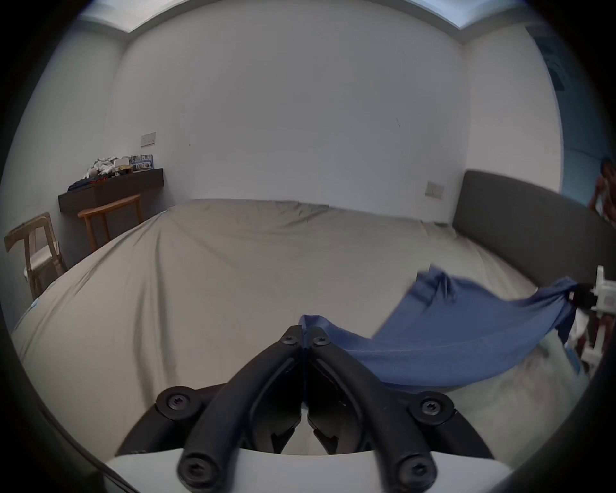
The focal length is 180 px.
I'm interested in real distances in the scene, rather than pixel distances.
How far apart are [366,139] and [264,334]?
1.154 m

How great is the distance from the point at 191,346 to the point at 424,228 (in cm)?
124.3

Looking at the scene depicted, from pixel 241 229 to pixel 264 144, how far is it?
0.641 metres

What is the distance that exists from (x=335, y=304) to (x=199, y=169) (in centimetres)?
121.4

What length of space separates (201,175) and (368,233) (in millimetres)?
1100

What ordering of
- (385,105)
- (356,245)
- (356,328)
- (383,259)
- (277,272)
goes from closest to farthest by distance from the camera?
(356,328)
(277,272)
(383,259)
(356,245)
(385,105)

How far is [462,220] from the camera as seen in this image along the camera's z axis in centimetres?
104.1

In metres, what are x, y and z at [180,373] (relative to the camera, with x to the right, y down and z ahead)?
(-0.172, 0.170, 0.167)

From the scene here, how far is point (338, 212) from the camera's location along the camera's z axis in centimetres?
103.8

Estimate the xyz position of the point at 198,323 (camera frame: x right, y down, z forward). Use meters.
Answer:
(-0.185, 0.127, 0.256)

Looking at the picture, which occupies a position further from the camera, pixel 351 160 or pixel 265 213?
pixel 351 160

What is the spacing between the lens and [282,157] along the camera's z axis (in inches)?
39.95

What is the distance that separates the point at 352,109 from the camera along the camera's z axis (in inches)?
34.87

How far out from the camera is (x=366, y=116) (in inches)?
35.56

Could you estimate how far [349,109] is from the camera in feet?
2.910

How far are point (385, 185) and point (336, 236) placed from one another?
0.672m

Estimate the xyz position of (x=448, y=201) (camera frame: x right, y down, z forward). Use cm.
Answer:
(108.2, -35.7, 112.2)

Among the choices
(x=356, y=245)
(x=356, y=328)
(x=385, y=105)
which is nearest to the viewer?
(x=356, y=328)

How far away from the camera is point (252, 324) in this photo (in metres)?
0.277

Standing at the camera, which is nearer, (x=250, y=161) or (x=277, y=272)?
(x=277, y=272)

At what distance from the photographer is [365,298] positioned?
1.211 ft

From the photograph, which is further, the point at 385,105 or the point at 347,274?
the point at 385,105

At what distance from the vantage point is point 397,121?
90.4cm
